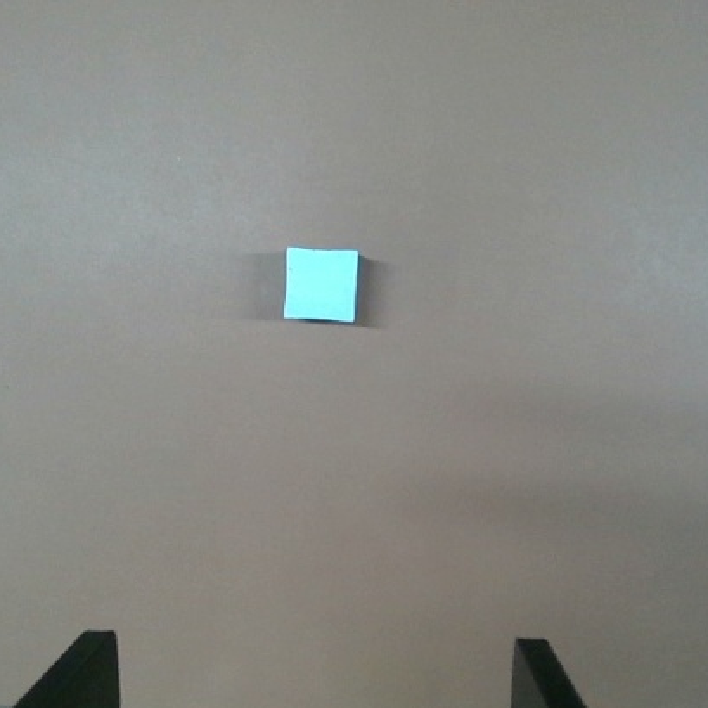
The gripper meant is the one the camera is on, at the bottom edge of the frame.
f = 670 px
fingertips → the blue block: 44.2 centimeters
